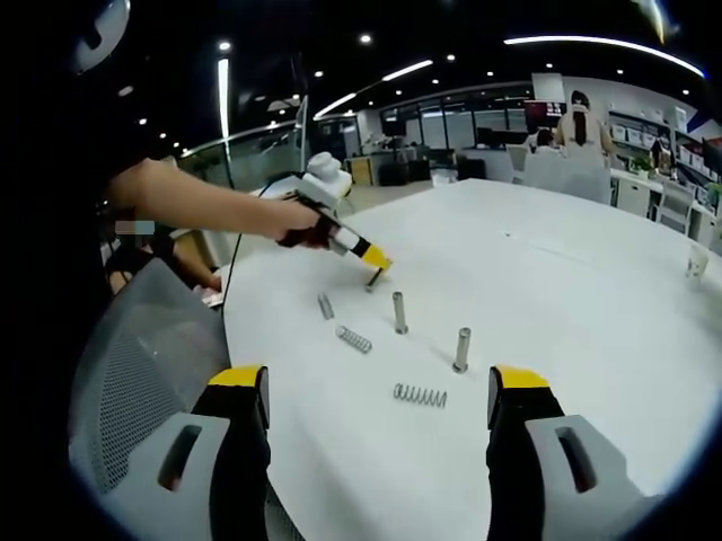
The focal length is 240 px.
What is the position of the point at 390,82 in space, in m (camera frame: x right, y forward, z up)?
(0.450, 4.167, 4.082)

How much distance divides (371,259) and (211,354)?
0.287m

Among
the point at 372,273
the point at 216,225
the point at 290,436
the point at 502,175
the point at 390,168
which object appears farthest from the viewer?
the point at 390,168

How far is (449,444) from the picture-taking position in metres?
0.153

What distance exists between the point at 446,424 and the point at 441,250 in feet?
1.165

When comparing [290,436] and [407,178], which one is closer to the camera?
[290,436]

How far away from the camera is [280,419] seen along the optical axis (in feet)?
0.646

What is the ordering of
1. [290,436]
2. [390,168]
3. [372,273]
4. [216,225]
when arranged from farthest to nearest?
[390,168] > [372,273] > [216,225] > [290,436]

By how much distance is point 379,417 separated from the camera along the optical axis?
19.2cm

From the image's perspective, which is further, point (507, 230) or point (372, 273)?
point (507, 230)

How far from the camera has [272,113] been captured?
13.546 feet

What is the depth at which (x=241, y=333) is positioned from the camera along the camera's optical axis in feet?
1.094

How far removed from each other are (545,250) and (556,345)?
266 mm

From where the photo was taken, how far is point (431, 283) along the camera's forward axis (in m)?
0.378

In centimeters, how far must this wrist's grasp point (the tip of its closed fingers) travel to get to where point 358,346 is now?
15.8

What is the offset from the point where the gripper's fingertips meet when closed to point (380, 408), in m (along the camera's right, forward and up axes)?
(0.006, 0.076, -0.077)

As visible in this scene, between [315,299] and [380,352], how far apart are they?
16.9cm

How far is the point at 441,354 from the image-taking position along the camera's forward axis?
248 millimetres

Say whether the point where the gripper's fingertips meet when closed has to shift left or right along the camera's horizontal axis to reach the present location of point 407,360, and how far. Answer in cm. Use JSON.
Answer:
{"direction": "right", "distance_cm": 3.8}

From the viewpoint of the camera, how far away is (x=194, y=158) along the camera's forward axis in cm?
399.1

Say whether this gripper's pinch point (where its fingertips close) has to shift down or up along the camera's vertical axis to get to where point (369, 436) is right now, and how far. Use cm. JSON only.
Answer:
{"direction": "down", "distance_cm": 9.3}

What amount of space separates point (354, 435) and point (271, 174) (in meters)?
5.754

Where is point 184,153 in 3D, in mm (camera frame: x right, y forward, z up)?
(-4349, 3831, 2613)

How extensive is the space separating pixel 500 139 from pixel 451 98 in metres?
1.481

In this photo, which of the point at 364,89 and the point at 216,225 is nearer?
the point at 216,225

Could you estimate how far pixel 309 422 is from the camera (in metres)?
0.194

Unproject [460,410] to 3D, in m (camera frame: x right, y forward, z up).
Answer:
(0.084, 0.181, -0.136)
